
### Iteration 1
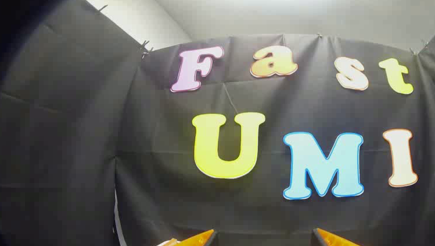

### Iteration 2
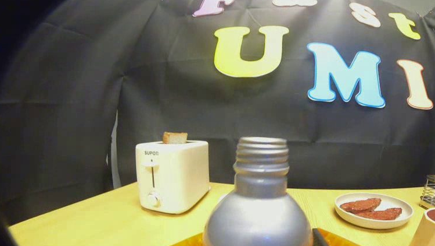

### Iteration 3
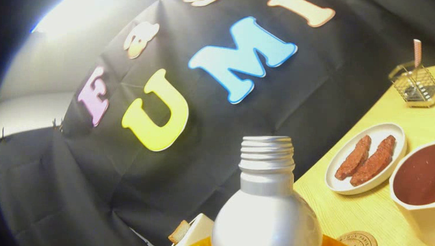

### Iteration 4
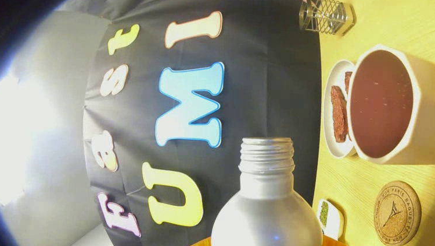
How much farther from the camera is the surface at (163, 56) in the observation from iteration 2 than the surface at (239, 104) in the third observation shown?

164 mm

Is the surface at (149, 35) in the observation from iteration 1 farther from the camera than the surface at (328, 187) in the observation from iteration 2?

yes

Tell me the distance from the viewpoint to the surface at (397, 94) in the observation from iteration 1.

603 mm

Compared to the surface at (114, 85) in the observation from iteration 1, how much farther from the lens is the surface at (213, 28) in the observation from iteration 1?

1097 mm

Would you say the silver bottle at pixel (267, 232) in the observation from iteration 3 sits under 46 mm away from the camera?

no

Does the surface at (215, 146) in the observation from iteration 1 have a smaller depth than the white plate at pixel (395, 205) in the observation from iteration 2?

no

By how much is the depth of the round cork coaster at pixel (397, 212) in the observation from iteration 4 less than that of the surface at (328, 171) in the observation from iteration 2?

438 mm

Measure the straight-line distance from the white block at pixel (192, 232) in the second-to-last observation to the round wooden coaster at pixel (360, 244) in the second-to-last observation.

350 mm

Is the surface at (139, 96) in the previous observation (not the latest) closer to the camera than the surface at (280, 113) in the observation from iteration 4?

no

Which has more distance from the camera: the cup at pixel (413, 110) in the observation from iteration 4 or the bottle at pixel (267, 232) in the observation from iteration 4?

the bottle

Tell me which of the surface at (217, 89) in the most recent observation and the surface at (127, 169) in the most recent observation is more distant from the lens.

the surface at (127, 169) in the most recent observation

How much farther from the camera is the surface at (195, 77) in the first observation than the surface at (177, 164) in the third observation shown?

240 mm

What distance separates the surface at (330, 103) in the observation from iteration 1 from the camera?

679 mm

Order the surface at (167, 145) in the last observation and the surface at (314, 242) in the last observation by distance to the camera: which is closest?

the surface at (314, 242) in the last observation

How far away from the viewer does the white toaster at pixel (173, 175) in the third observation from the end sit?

330 mm

